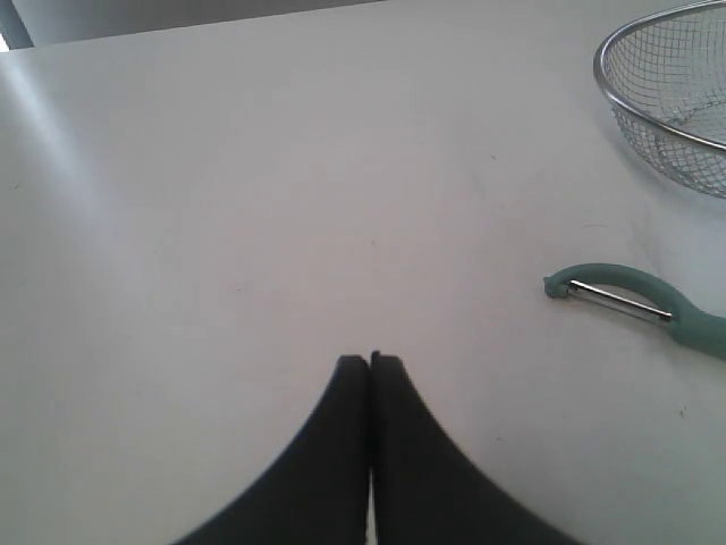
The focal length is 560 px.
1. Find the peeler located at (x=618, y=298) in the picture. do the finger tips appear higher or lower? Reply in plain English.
The finger tips are lower in the picture.
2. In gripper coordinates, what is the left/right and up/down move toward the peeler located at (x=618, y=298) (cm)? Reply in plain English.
To center the peeler located at (x=618, y=298) on the tool axis, the gripper moves 13.6 cm right and 5.9 cm down.
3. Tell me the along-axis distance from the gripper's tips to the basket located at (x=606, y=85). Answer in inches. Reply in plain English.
In the pointing direction, the distance still to close between the jaws and the basket located at (x=606, y=85) is 9.9 in.
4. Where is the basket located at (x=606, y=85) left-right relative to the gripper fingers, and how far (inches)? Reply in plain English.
To line the gripper up with the basket located at (x=606, y=85), it needs to move 5.7 in right.
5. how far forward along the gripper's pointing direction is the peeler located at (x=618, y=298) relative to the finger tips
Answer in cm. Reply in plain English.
The forward offset of the peeler located at (x=618, y=298) from the gripper's fingertips along the tool axis is 17.1 cm.
